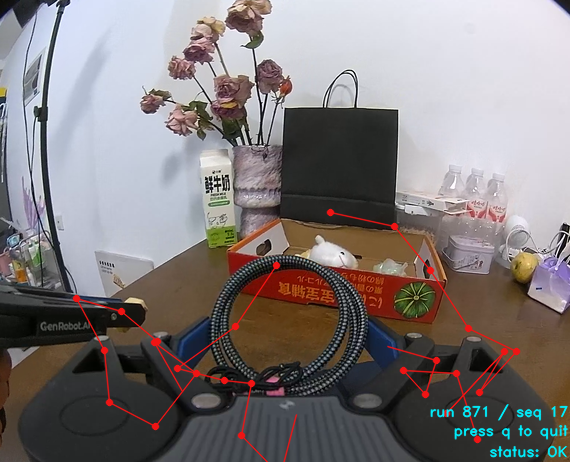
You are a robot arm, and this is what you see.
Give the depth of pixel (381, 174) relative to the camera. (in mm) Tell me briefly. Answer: 531 millimetres from the camera.
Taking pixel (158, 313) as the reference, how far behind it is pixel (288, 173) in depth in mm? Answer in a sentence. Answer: Depth difference is 235 millimetres.
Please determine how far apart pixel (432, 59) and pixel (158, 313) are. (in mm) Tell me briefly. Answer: Roughly 803 millimetres in a straight line.
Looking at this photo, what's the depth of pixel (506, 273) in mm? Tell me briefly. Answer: 488 millimetres, roughly.
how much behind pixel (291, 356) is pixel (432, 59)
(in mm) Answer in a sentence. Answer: That's about 220 millimetres.
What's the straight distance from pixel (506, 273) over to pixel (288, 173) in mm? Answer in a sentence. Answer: I'd say 574 millimetres.
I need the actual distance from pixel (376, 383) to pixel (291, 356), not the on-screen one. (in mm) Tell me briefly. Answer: Around 257 millimetres, point to point.
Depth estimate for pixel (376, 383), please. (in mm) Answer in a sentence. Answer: The camera is 59 millimetres from pixel (376, 383).
